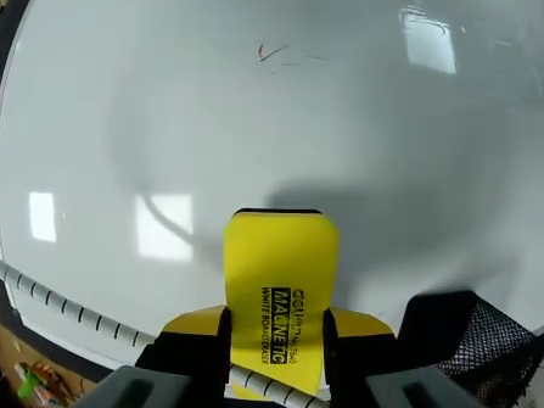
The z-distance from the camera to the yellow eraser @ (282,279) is 4 inches.
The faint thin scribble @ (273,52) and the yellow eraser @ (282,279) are 5 inches apart.
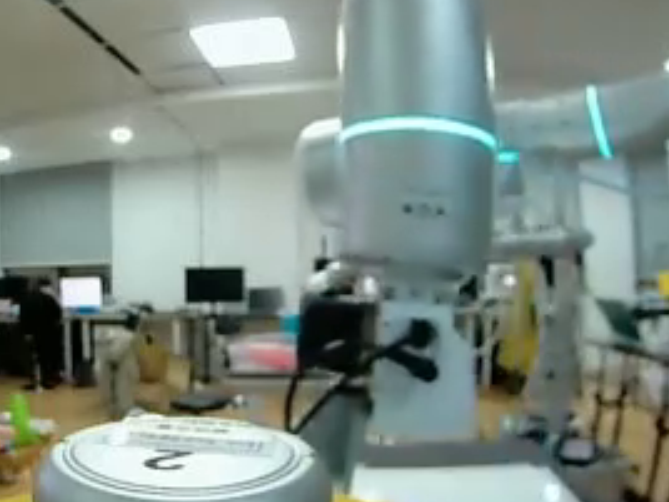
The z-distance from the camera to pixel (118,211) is 210 inches.
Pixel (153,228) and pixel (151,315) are 42 inches apart.
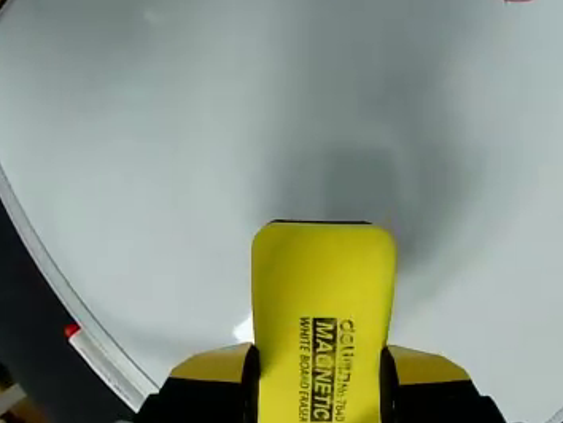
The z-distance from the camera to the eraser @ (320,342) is 4 inches.
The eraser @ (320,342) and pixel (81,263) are 6 inches apart.
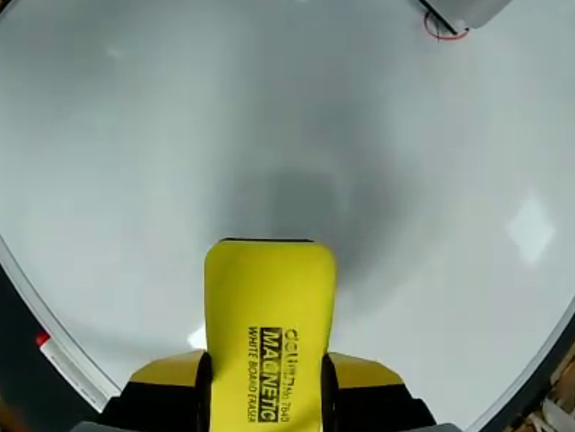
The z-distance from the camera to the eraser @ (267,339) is 4 inches.
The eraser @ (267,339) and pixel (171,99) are 6 inches apart.
